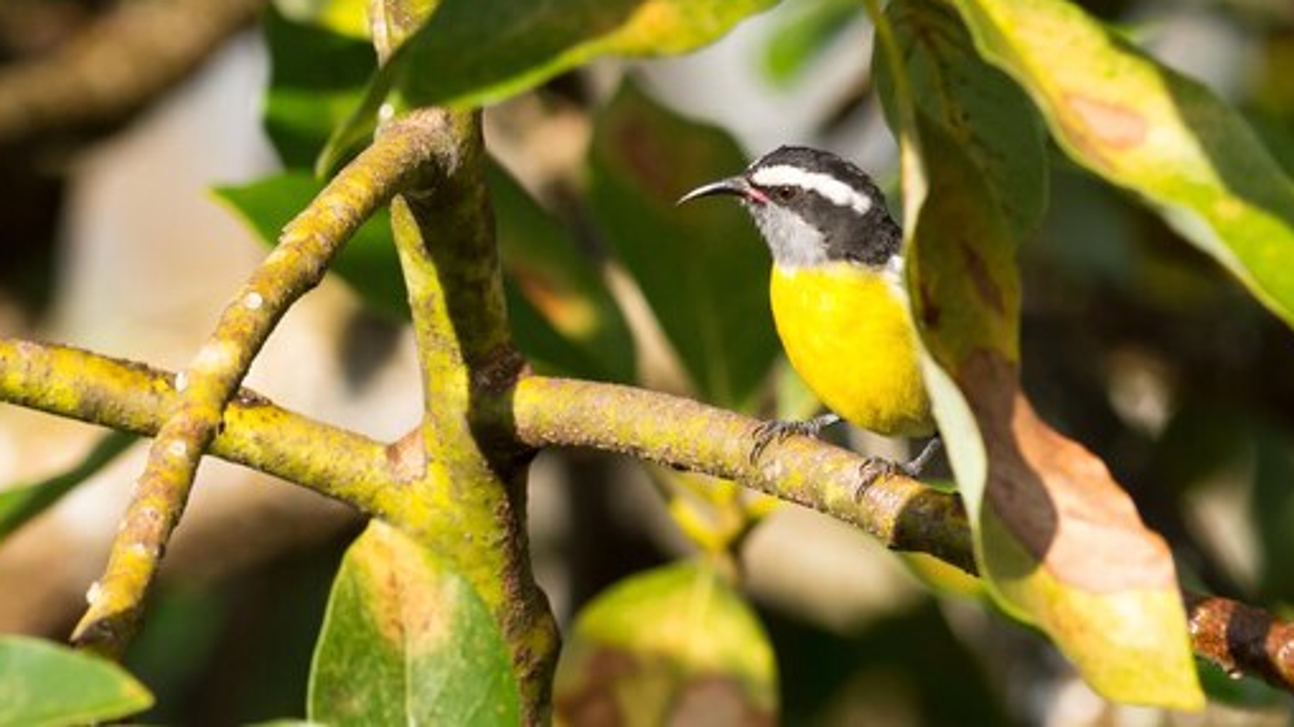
> Tell me the distance from the viewpoint to the green leaf at [1025, 458]. No need to be exact. Don't use digits.
sixty-six centimetres
